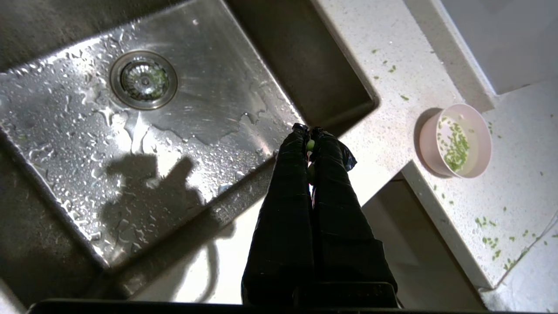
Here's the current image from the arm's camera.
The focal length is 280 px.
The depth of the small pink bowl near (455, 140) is 47.8 centimetres.
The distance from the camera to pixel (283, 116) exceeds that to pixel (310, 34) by 14.4 centimetres.
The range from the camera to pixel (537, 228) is 54.4 centimetres.
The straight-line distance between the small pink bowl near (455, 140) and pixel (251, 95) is 39.9 centimetres.
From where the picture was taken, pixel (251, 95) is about 61.7 centimetres away.
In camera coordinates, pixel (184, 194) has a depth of 54.6 centimetres.
